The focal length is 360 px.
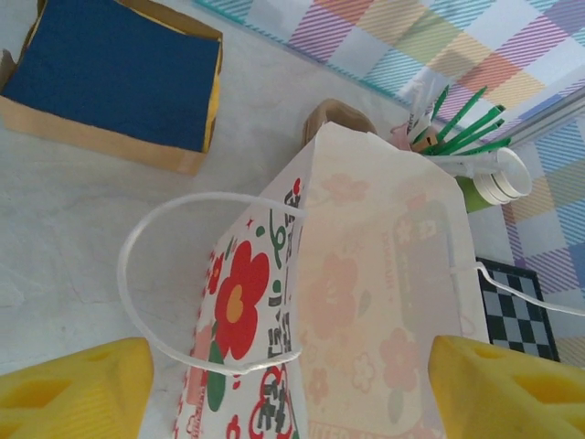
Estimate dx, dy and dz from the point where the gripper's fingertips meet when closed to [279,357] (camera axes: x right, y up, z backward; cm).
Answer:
(-0.5, -3.0, -8.0)

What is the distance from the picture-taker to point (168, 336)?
1.250 feet

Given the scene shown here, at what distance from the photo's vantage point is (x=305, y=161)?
22.4 centimetres

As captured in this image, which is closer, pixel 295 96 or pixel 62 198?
pixel 62 198

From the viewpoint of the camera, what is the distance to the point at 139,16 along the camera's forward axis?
1.528 feet

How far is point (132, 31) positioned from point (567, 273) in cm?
88.7

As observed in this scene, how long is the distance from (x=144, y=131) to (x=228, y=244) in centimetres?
17.7

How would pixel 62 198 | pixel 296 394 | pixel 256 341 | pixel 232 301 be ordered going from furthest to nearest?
1. pixel 62 198
2. pixel 232 301
3. pixel 256 341
4. pixel 296 394

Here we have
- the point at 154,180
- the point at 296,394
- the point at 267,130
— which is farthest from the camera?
the point at 267,130

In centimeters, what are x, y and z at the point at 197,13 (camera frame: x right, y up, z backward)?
(-14.7, 34.1, -58.5)

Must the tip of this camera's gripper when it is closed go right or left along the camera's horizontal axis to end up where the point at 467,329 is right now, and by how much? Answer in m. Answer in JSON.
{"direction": "right", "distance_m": 0.119}

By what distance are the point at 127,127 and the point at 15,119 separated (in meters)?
0.105

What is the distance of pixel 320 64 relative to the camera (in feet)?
2.275

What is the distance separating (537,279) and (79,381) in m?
0.824

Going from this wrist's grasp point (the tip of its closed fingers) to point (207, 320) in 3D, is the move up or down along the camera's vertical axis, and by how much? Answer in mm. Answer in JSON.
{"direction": "down", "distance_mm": 63}

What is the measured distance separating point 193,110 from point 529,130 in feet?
2.586

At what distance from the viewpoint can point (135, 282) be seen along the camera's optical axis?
0.385 meters

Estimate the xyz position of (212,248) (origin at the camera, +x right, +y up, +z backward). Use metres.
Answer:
(-0.092, -0.034, -0.440)

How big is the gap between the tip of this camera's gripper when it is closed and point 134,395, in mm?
38

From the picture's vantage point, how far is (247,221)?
0.310m

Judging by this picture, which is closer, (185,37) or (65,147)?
(65,147)

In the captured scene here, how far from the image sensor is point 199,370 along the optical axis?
30.6cm

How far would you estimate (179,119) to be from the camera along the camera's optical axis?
44.3 cm

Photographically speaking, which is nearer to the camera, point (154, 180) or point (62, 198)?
point (62, 198)

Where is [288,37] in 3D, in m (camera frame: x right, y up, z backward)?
(0.002, 0.338, -0.660)

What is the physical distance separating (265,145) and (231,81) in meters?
0.116

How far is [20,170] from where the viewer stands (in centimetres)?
36.9
